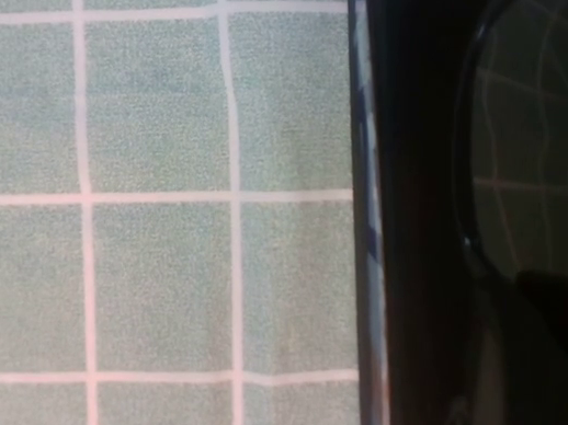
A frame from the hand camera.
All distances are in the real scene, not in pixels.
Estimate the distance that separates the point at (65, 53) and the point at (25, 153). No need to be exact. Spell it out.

Three centimetres.

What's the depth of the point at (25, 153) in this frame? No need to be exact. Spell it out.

Nineteen centimetres.

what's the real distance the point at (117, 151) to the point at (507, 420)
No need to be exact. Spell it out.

Fifteen centimetres.

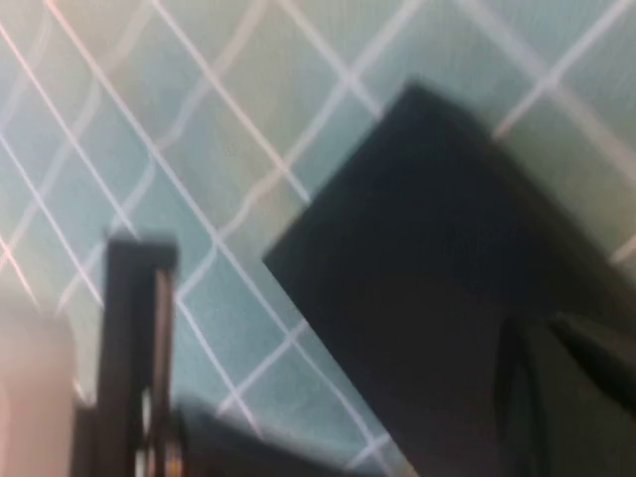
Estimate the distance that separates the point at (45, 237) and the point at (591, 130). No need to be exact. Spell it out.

Thirty centimetres.

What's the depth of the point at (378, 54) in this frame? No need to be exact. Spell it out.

Twenty-five centimetres.

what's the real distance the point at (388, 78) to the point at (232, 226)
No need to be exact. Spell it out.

Ten centimetres.

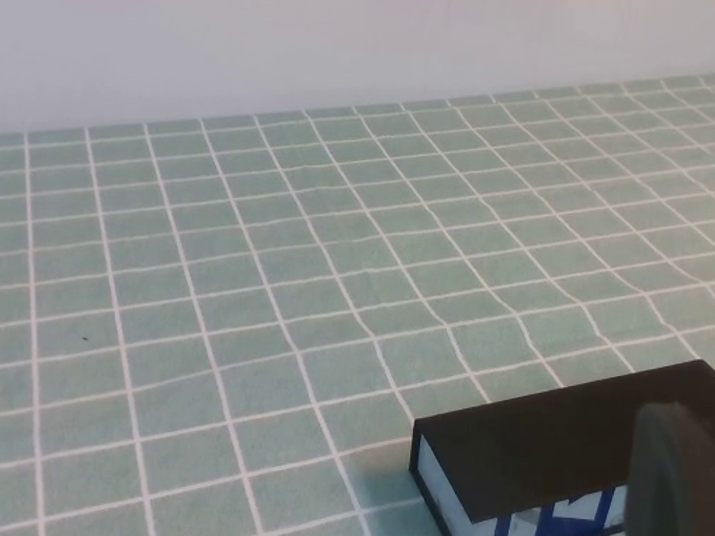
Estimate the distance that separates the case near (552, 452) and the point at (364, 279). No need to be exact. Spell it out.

Twenty-one centimetres.

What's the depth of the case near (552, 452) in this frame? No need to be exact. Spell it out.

Forty centimetres.

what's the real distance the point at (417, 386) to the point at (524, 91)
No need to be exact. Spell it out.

Forty-six centimetres.

